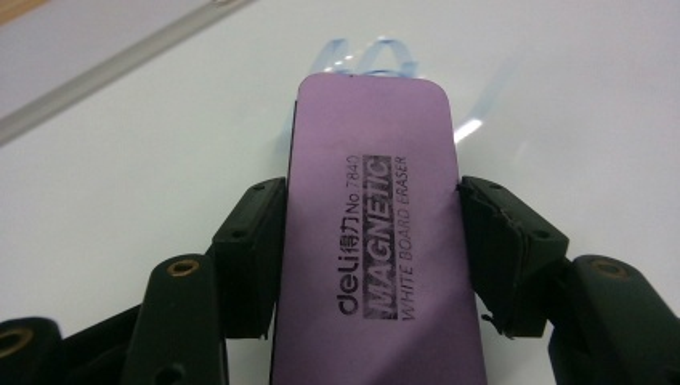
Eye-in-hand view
The distance of the eraser @ <372, 241> from the spot at <494, 82> is about 106mm.
The eraser @ <372, 241> is at a depth of 84mm.
The distance between the camera and the spot at <363, 135> comes out to 97mm.
From the look of it, the spot at <494, 82> is 150mm from the camera.
Of the spot at <16, 82> and the spot at <297, 48>, the one with the larger depth is the spot at <16, 82>.
Between the spot at <615, 273> and the spot at <125, 18>, the lens is nearest to the spot at <615, 273>.
